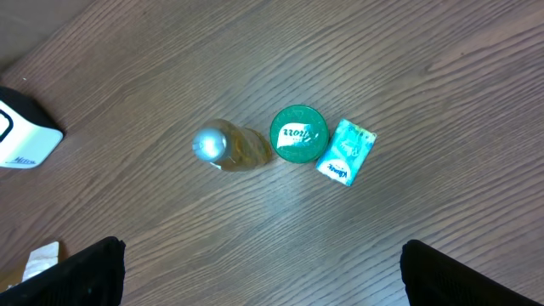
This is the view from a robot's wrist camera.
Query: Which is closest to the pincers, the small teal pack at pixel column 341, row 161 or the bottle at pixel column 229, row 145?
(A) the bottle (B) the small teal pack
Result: (A) the bottle
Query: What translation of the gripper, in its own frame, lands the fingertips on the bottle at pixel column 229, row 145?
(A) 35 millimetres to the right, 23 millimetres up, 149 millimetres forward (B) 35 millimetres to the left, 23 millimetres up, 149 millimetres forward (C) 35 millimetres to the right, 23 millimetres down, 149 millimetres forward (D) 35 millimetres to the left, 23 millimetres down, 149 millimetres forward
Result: (D) 35 millimetres to the left, 23 millimetres down, 149 millimetres forward
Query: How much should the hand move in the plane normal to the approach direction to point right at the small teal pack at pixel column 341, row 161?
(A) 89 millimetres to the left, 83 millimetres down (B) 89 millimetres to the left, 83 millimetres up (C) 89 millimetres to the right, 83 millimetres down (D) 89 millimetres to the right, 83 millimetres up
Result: (C) 89 millimetres to the right, 83 millimetres down
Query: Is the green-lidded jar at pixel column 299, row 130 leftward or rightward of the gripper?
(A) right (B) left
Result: (A) right
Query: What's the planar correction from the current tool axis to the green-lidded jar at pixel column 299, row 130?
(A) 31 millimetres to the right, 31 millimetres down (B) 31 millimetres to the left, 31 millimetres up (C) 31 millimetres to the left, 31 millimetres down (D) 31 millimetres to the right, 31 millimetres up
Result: (A) 31 millimetres to the right, 31 millimetres down
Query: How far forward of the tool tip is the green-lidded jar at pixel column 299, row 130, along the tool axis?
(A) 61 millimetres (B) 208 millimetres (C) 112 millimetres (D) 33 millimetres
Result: (B) 208 millimetres
